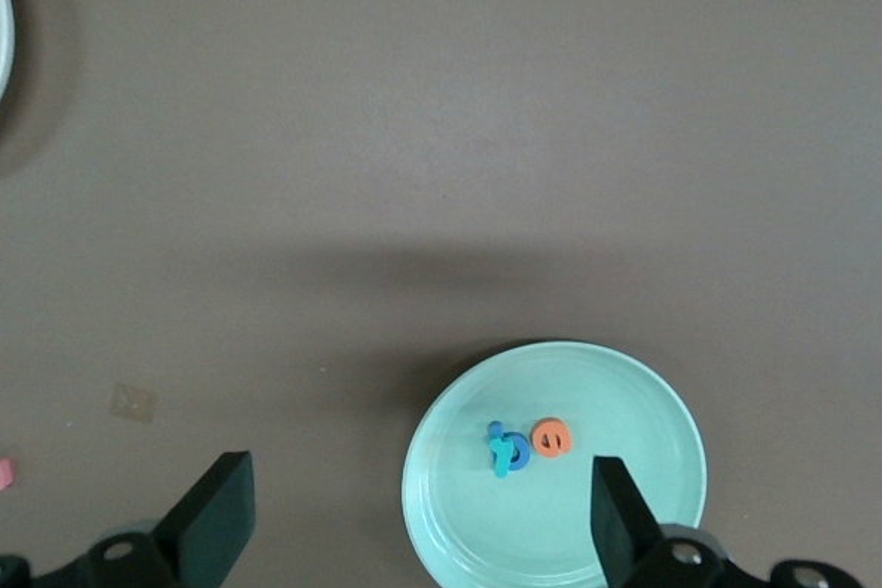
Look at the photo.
the blue plate at (503, 542) target offset from the gripper tips: Right 4 cm / down 16 cm / forward 21 cm
